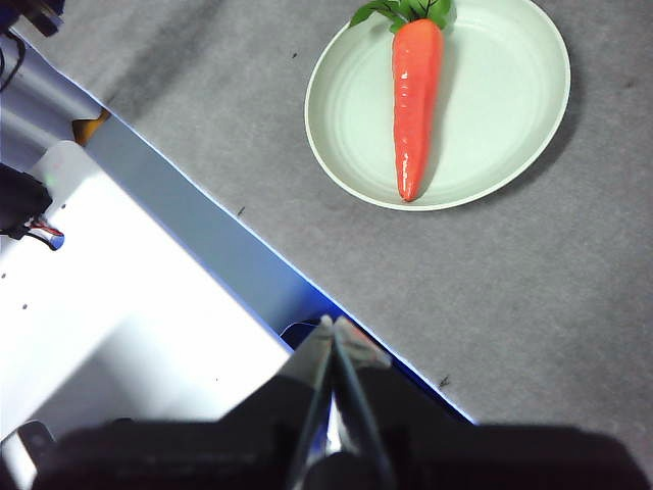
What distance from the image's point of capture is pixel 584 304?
0.30 m

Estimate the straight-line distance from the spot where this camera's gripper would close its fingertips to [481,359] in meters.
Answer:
0.21

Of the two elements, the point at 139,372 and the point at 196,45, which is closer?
the point at 139,372

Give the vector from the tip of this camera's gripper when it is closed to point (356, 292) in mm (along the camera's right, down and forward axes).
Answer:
(17, 11, 215)

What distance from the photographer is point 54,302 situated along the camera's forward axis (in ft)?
1.44

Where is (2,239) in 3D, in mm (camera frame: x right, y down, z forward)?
(-349, -4, 485)

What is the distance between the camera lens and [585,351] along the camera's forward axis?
0.953ft

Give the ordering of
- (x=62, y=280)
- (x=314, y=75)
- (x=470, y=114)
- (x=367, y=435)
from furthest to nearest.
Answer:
(x=62, y=280), (x=314, y=75), (x=470, y=114), (x=367, y=435)

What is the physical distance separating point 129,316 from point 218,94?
0.735ft

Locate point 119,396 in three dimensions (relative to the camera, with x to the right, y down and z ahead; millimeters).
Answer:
(-179, 128, 386)

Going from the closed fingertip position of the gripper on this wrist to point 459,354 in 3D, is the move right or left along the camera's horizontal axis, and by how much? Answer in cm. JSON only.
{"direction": "right", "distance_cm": 8.5}

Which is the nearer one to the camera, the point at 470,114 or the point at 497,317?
the point at 497,317

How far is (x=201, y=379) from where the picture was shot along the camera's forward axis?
36.7cm

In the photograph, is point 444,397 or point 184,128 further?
point 184,128

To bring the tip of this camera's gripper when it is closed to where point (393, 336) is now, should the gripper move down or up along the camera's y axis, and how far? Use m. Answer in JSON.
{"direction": "down", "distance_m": 0.041}

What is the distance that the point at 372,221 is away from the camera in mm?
361

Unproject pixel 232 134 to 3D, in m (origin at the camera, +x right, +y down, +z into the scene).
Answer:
(-0.095, -0.102, 0.429)

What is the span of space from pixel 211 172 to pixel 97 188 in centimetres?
13.2

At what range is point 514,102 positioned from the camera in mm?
350

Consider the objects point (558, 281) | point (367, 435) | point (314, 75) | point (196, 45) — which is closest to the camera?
point (367, 435)

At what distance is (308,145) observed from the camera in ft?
1.31

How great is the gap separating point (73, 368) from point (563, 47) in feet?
1.55

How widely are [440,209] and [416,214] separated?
0.058ft

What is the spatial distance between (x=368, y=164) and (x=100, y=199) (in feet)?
0.90

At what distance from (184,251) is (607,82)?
362 mm

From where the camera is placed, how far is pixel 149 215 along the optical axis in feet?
1.43

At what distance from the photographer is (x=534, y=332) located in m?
0.30
